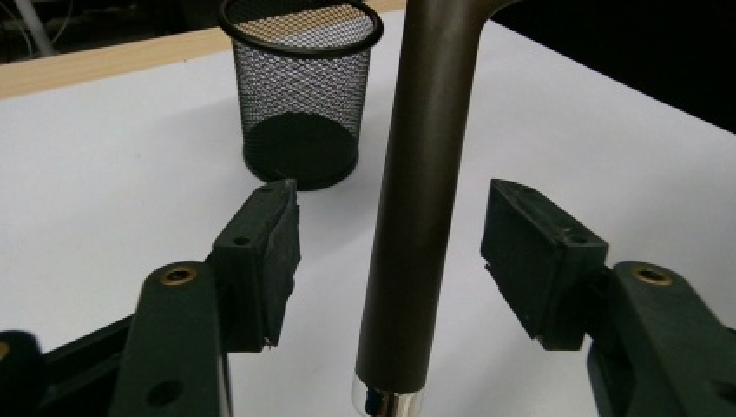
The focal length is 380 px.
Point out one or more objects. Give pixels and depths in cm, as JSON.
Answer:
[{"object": "dark brown handle", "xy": [417, 216], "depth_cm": 8.7}]

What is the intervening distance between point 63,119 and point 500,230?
31.9cm

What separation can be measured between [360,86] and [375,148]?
0.081 meters

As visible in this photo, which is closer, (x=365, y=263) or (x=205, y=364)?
(x=205, y=364)

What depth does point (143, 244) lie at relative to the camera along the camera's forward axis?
8.28 inches

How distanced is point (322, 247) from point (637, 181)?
270mm

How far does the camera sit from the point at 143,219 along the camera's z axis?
8.71 inches

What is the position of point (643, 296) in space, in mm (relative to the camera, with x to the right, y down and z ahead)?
(47, 15, 64)

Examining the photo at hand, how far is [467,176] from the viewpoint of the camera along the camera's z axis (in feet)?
0.941

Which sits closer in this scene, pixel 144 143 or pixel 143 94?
pixel 144 143

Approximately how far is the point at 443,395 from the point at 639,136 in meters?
0.333

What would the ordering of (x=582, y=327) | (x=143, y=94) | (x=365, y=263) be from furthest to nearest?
(x=143, y=94) → (x=365, y=263) → (x=582, y=327)

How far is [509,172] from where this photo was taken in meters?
0.297

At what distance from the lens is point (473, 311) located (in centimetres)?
20.9

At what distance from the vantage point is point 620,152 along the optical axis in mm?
338

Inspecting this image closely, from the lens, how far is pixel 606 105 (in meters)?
0.397

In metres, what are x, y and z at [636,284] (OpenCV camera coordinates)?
(0.048, 0.013, 0.067)

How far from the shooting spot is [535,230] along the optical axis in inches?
3.21
